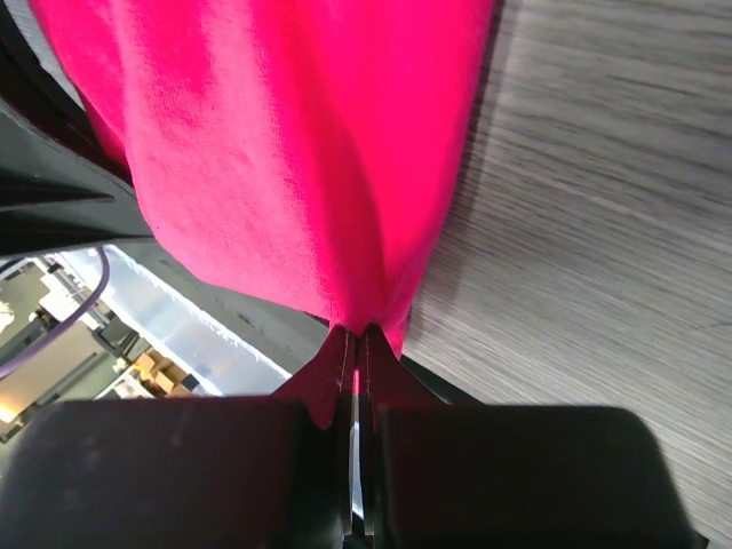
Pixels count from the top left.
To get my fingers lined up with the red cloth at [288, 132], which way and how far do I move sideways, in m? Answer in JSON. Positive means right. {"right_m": -0.016}
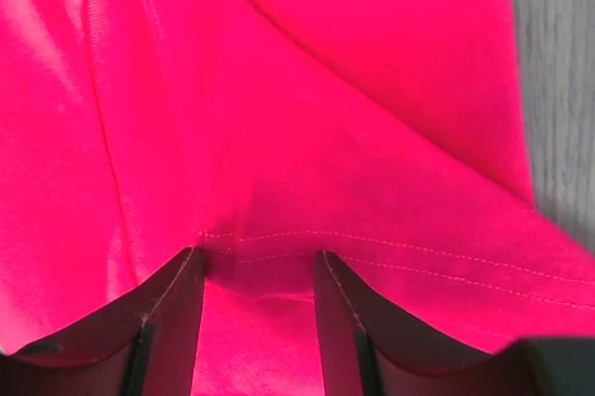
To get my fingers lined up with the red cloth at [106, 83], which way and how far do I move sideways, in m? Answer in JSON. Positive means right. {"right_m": -0.041}
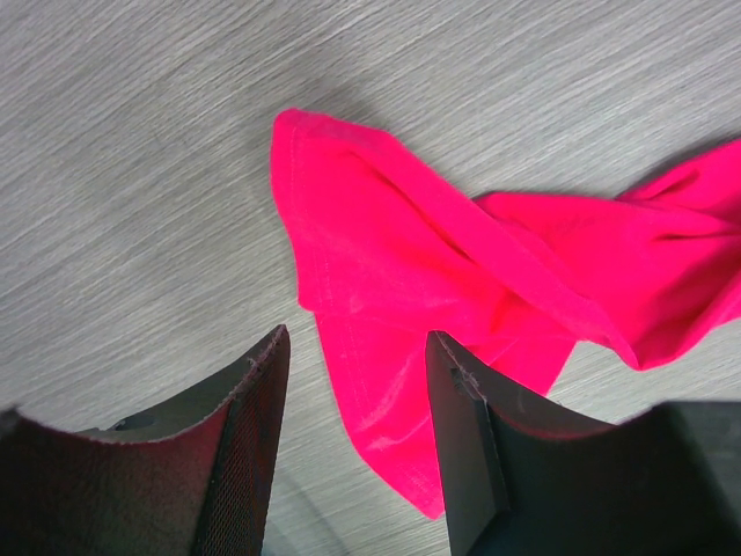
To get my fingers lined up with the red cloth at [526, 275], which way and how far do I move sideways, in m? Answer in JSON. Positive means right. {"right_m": 0.082}
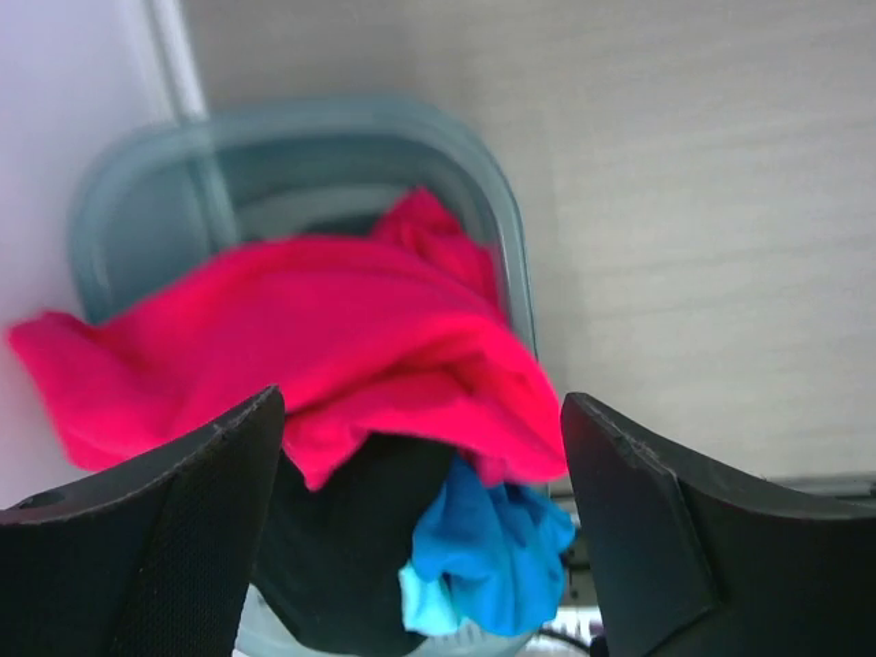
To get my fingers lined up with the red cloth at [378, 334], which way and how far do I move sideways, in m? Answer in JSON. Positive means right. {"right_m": -0.022}
